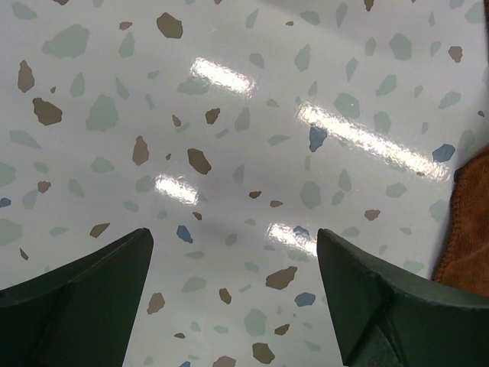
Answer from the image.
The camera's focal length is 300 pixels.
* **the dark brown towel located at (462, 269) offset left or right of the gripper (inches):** right: 6
